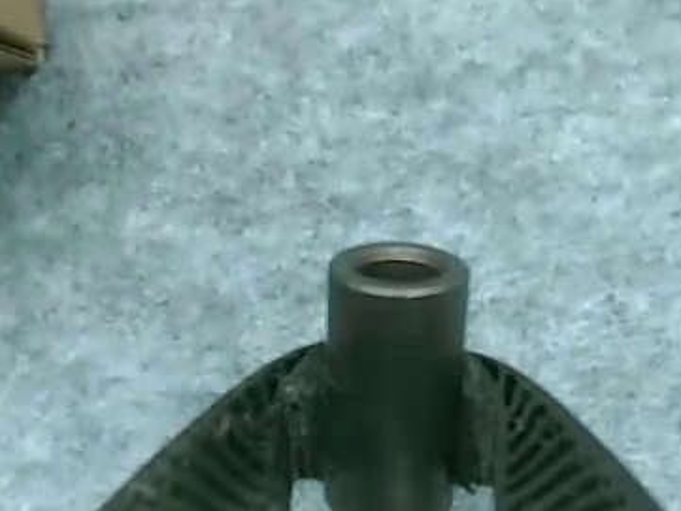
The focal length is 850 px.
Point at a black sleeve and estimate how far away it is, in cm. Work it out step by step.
Position in the image: (397, 323)
Edges: (333, 385), (462, 390)
Span in the image = sqrt((462 - 333)^2 + (390 - 385)^2) = 129 px
Physical span ≈ 1.7 cm
Distance = focal length * physical span / span in the image = 850 * 1.7 / 129 = 11.2 cm
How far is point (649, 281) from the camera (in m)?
0.143
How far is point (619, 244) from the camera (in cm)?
14.4
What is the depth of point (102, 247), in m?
0.153
